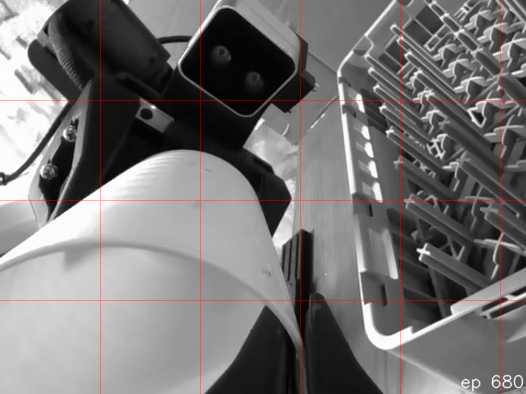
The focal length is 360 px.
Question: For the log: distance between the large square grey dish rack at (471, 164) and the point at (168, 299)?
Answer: About 22.7 cm.

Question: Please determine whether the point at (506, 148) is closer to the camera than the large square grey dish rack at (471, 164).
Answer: no

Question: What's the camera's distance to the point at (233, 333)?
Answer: Depth: 12.6 cm.

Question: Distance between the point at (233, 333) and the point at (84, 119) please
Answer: My estimate is 9.6 cm.

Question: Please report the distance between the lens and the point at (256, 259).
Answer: Maybe 8.1 cm.

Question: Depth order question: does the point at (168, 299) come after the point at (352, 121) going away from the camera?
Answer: no

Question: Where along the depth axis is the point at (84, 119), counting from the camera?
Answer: The point at (84, 119) sits about 13.9 cm away.

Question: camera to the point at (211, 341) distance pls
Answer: Around 12.6 cm.

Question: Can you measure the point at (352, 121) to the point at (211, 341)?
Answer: Roughly 38.7 cm.

